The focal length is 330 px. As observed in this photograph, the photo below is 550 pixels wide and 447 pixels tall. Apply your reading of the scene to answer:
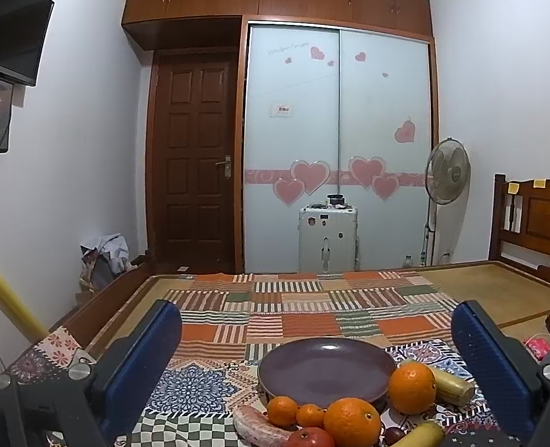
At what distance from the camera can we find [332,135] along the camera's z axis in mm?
2279

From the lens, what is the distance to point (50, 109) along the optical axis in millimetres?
1372

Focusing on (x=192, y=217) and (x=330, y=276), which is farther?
(x=192, y=217)

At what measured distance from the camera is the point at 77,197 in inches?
69.85

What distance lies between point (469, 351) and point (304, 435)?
0.242 metres

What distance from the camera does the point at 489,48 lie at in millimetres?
1487

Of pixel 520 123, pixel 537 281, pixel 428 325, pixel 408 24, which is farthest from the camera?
pixel 408 24

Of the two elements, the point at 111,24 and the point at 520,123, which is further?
the point at 111,24

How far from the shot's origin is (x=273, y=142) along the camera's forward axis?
2.282m

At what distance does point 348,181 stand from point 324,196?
0.211 m

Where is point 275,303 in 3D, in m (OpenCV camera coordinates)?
(-0.004, 0.300, 1.207)

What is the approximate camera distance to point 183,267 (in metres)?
2.950

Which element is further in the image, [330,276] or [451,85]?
[451,85]

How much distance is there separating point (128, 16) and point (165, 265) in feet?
7.274

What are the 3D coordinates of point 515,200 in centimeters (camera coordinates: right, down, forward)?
(130.0, -11.5, 141.9)

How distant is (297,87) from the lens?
2227 millimetres

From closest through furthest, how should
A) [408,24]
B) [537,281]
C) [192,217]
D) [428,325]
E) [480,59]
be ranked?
[428,325] < [537,281] < [480,59] < [408,24] < [192,217]

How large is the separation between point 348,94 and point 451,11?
3.611 feet

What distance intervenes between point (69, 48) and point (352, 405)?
6.876ft

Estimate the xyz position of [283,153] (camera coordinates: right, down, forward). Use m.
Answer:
(0.056, -0.500, 2.294)

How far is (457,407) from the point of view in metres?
0.321

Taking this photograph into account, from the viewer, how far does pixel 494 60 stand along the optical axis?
1.465m

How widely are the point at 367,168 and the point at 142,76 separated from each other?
2.243m
